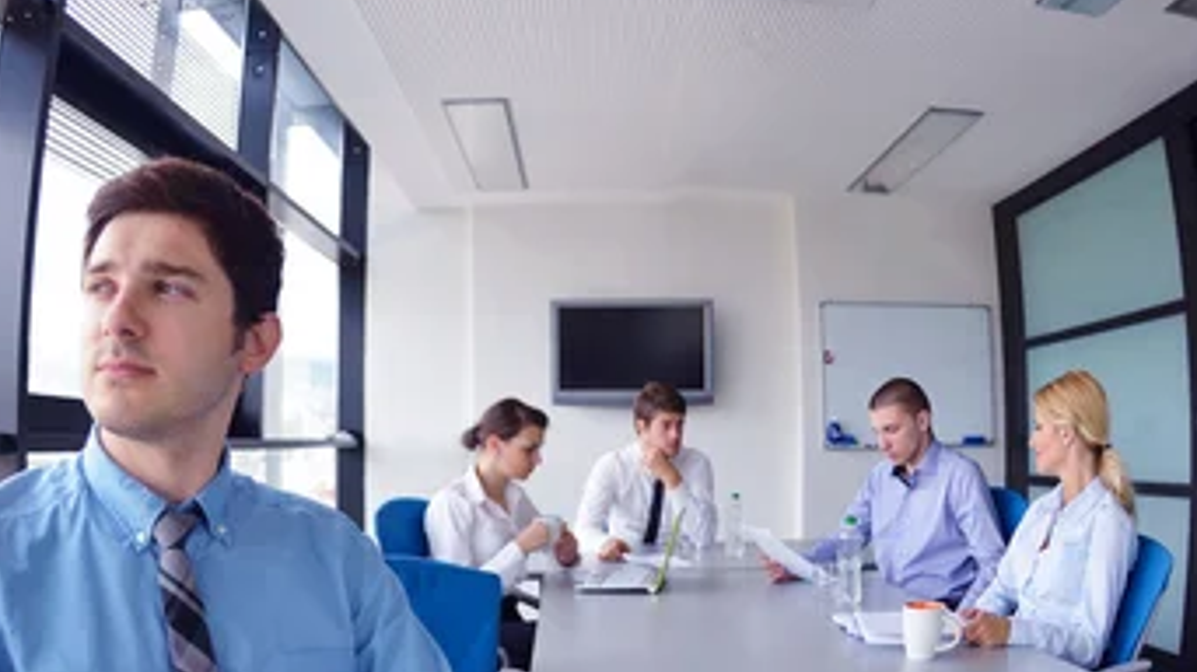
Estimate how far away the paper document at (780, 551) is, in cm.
304.9
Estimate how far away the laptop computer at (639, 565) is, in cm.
302.0
